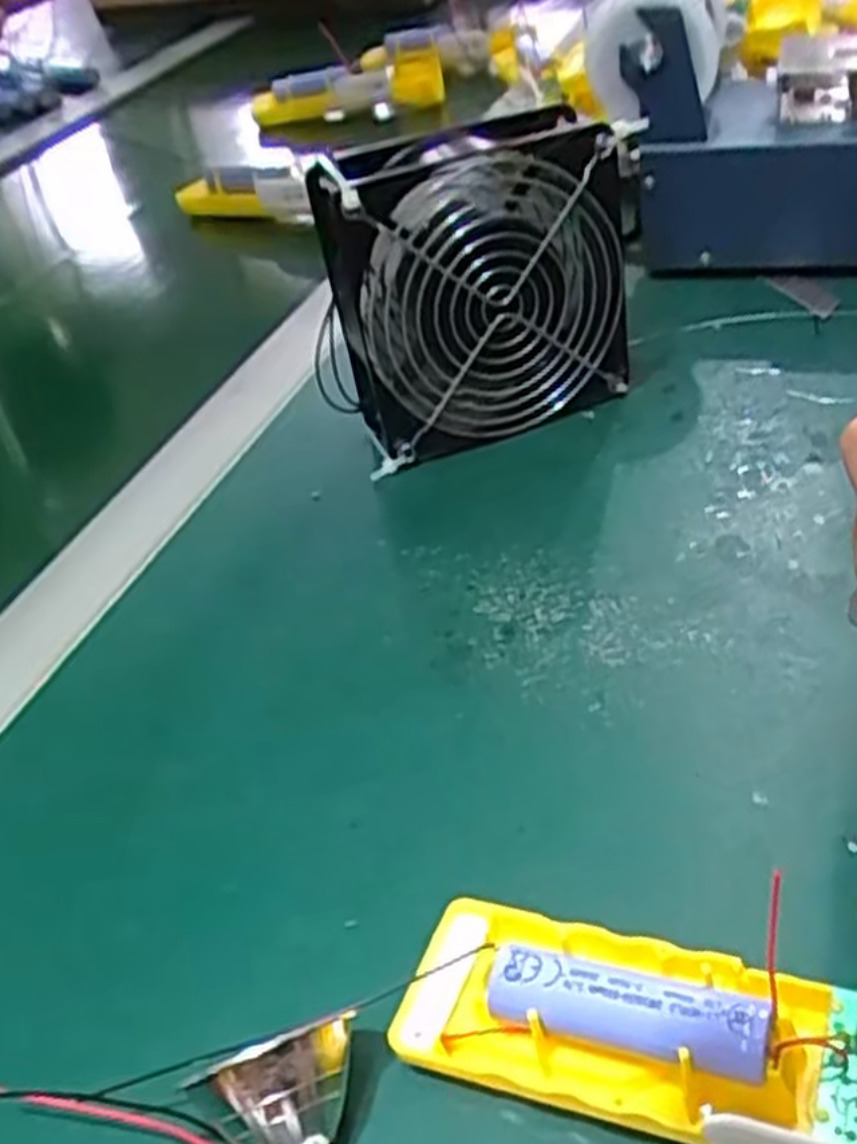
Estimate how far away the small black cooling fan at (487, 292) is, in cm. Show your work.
Opposite edges: (454, 128), (525, 432)
True span: about 13.6 cm
Span in the image = sqrt((525 - 454)^2 + (432 - 128)^2) = 312 px
Focal length: about 1010 px
Depth = focal length * true span / span in the image = 1010 * 13.6 / 312 = 44.0 cm
